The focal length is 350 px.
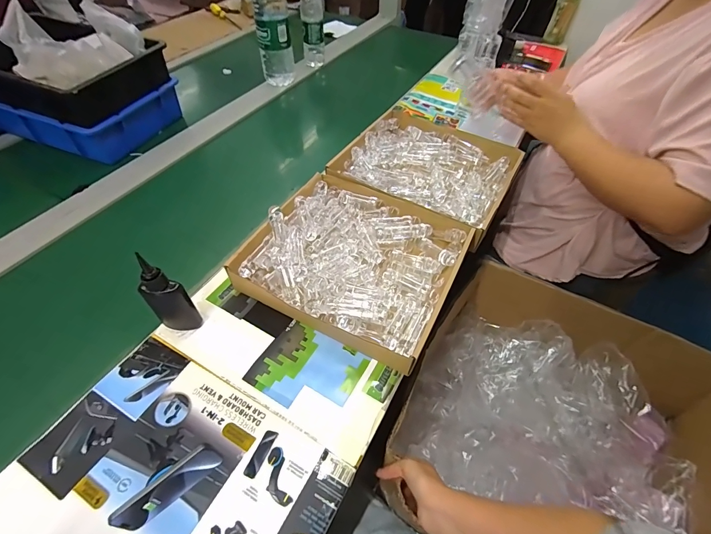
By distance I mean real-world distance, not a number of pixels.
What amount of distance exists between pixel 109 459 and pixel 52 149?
0.830 metres

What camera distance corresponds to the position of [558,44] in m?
1.264

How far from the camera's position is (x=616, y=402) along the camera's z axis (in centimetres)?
68.5

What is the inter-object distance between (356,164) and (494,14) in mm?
781

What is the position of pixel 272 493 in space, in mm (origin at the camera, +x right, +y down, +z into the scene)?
(-90, 246, 385)

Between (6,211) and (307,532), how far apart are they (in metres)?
1.057

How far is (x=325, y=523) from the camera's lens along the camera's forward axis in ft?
1.215

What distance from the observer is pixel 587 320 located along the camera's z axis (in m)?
0.730

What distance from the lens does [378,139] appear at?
29.18 inches

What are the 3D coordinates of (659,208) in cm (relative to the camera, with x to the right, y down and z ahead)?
(46.2, -8.8, 53.5)

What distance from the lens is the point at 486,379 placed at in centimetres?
75.5

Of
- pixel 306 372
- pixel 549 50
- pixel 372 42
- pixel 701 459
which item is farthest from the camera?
pixel 372 42

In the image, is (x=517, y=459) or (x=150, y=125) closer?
(x=517, y=459)

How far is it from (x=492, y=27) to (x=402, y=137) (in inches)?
24.88

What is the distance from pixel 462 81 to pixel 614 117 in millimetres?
303

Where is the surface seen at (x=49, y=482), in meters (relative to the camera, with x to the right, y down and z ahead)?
(-0.332, 0.234, 0.383)

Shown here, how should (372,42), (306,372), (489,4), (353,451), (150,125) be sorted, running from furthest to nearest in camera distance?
(372,42) > (489,4) > (150,125) > (306,372) > (353,451)

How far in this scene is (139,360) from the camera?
1.572ft

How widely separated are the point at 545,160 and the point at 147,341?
33.55 inches

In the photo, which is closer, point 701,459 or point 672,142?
point 672,142

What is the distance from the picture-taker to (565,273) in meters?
0.788

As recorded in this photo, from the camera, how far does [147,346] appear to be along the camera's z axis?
49.1 centimetres

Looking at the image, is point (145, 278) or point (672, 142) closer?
point (145, 278)
